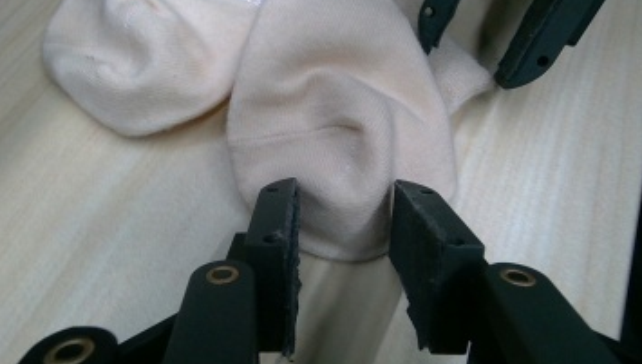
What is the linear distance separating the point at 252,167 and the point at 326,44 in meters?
0.036

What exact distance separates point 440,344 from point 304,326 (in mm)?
41

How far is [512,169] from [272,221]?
0.291 ft

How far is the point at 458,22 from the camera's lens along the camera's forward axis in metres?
0.151

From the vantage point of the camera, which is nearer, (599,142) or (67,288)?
(67,288)

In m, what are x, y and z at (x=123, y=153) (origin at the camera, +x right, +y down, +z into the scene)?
(-0.062, -0.009, 0.122)

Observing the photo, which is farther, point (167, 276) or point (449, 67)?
point (449, 67)

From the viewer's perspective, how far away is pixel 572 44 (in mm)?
119

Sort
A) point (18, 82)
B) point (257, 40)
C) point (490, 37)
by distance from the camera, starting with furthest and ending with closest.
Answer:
point (490, 37) > point (18, 82) > point (257, 40)

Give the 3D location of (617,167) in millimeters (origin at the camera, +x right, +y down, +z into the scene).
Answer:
(97, -5, 130)

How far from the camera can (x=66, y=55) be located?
0.414 ft

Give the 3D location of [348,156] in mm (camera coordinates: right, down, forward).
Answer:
(6, -6, 93)

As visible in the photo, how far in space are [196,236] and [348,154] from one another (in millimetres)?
52

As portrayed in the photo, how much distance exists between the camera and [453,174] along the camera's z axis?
0.111 m

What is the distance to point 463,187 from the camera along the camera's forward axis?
0.124 m

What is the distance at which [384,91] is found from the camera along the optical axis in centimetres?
10.1

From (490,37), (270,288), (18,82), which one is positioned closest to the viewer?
(270,288)

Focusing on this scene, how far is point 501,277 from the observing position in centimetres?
6.8

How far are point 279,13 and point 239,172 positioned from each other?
0.137ft

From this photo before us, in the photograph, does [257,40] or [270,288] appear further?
[257,40]

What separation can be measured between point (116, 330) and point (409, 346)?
0.078 meters

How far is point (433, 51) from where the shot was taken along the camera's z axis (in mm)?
140

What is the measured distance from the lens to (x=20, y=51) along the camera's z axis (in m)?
0.134
